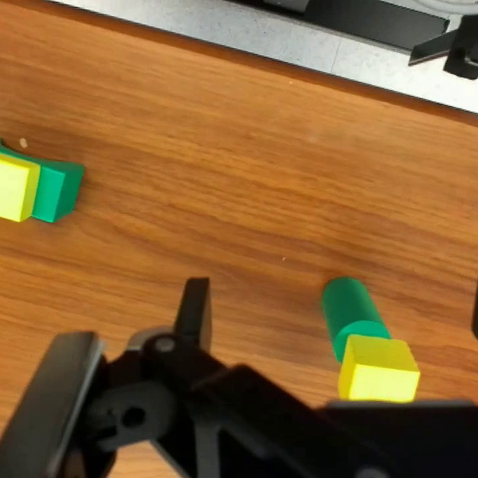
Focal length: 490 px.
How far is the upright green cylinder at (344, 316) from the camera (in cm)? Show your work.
True size ≈ 2.9 cm
Edge pixels: (327, 325), (373, 302)
Size in pixels = √((373 - 327)² + (325 - 302)²) = 51 px
Distance = focal length · true size / size in pixels = 490 · 2.9 / 51 = 27.9 cm
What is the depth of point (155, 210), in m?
0.295
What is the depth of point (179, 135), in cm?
28.4
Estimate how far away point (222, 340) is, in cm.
31.5
